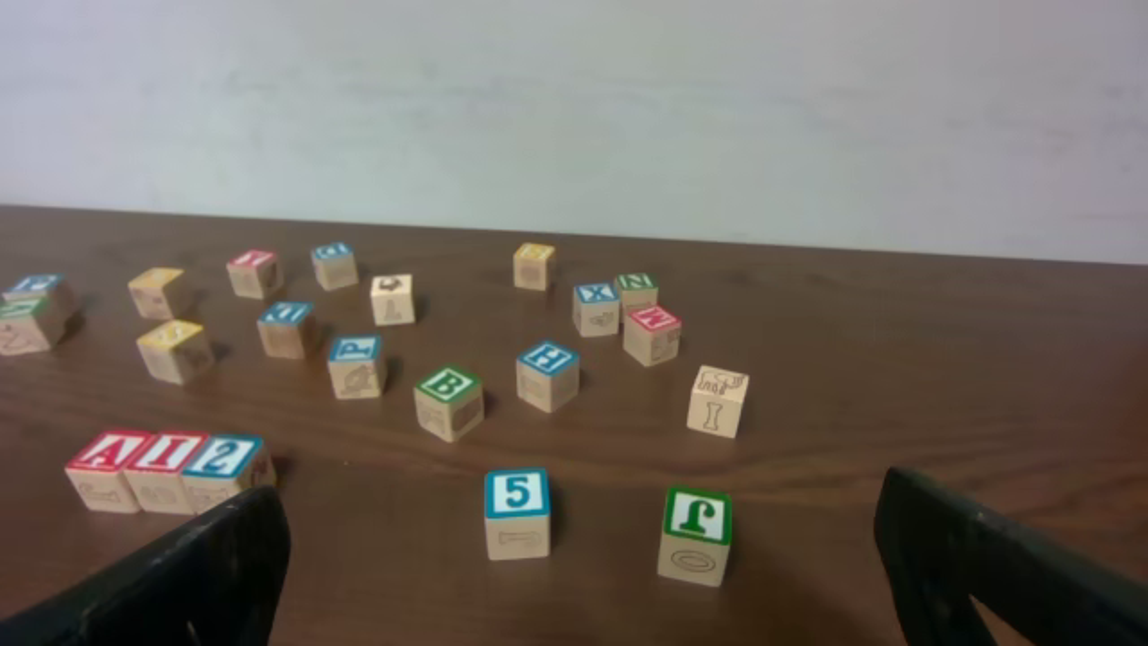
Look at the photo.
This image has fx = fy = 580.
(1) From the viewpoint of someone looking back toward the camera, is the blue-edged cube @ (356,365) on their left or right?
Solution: Right.
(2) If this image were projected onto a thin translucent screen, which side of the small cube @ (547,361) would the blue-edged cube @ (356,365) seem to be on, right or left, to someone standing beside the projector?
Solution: Left.
